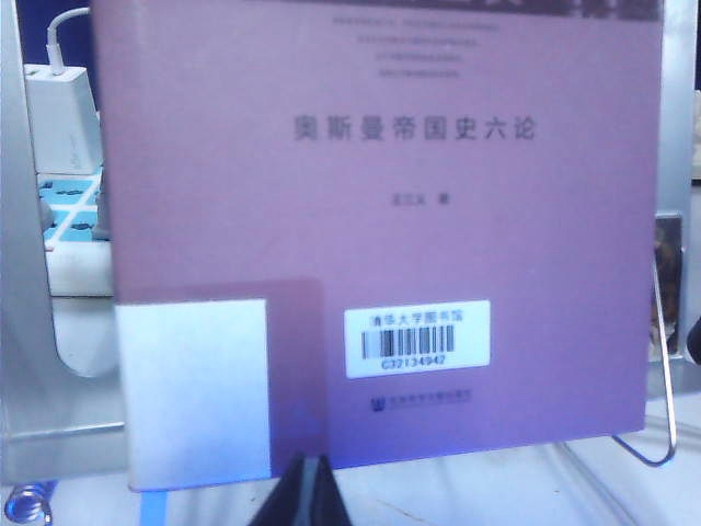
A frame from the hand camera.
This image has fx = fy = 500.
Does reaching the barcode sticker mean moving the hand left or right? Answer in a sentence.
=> Horizontally, the barcode sticker is offset from the gripper to the right.
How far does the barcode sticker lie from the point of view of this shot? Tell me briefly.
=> The scene depth at the barcode sticker is 136 millimetres.
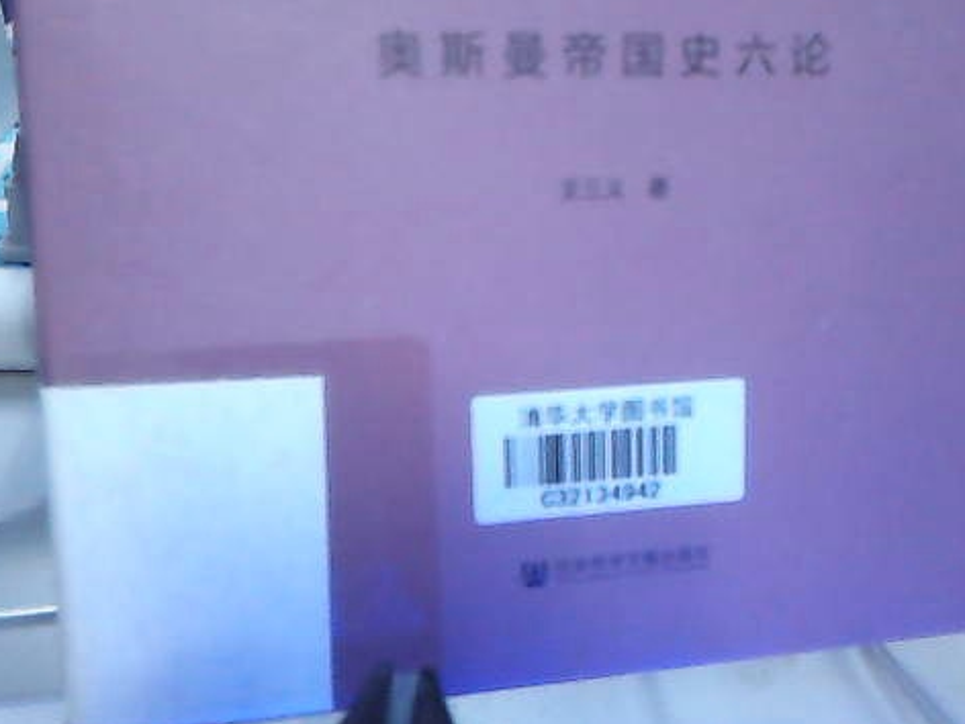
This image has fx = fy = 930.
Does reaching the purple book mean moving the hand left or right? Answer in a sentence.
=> Horizontally, the purple book is offset from the gripper to the right.
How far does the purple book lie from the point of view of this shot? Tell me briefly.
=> The scene depth at the purple book is 127 millimetres.
